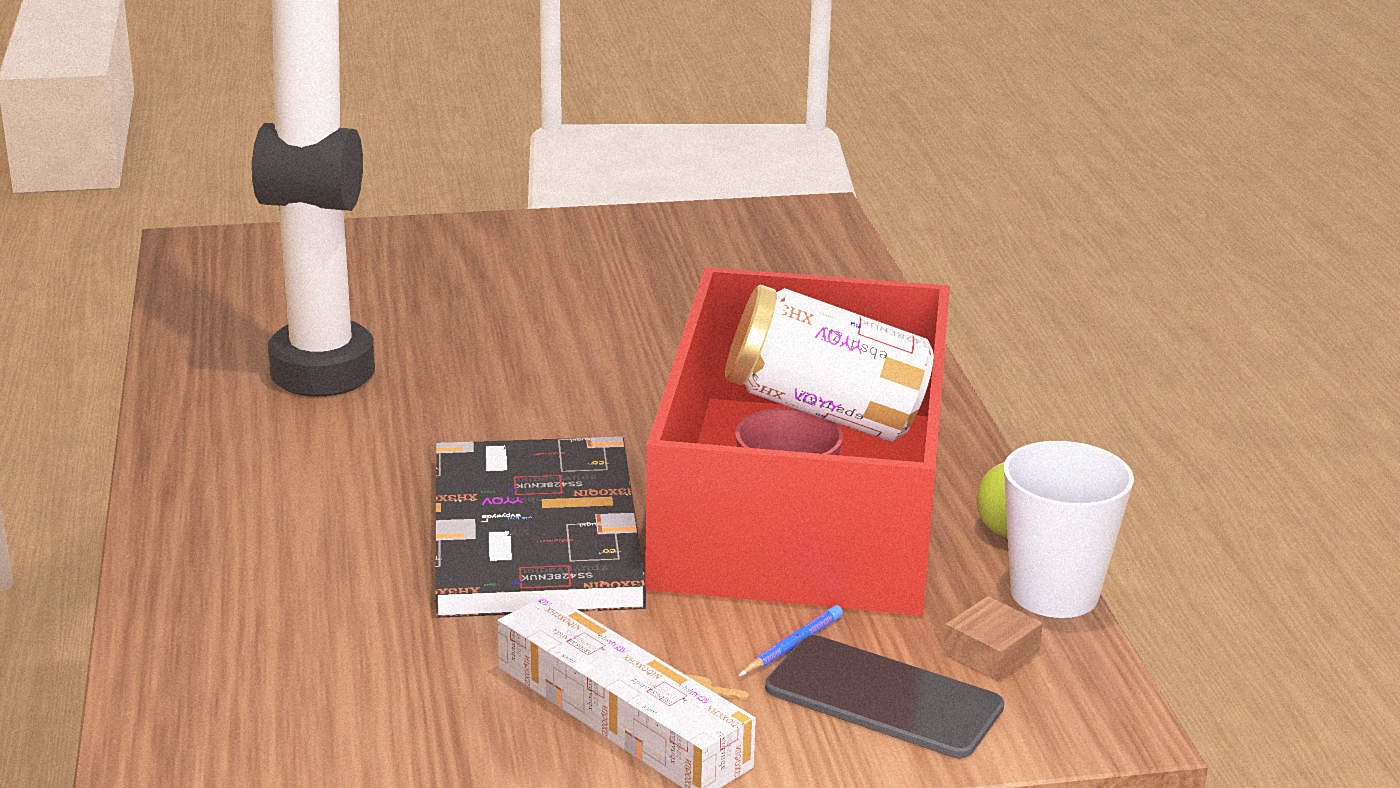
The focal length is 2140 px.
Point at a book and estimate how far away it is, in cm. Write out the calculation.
Position in the image: (535, 526)
Edges: (436, 530), (636, 522)
Size in pixels = √((636 - 436)² + (530 - 522)²) = 200 px
Real size ≈ 14.7 cm
Depth = focal length · real size / size in pixels = 2140 · 14.7 / 200 = 157.3 cm
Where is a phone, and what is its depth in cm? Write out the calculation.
Position in the image: (886, 696)
Edges: (782, 661), (988, 729)
Size in pixels = √((988 - 782)² + (729 - 661)²) = 217 px
Real size ≈ 14.9 cm
Depth = focal length · real size / size in pixels = 2140 · 14.9 / 217 = 146.9 cm
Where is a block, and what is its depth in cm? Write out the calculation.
Position in the image: (992, 638)
Edges: (954, 619), (1030, 657)
Size in pixels = √((1030 - 954)² + (657 - 619)²) = 85 px
Real size ≈ 5.8 cm
Depth = focal length · real size / size in pixels = 2140 · 5.8 / 85 = 146.0 cm
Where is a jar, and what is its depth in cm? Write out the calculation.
Position in the image: (830, 362)
Edges: (737, 330), (923, 395)
Size in pixels = √((923 - 737)² + (395 - 330)²) = 197 px
Real size ≈ 14.4 cm
Depth = focal length · real size / size in pixels = 2140 · 14.4 / 197 = 156.4 cm
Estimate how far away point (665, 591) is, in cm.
154.5
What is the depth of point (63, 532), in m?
2.95
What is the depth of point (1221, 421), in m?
3.30
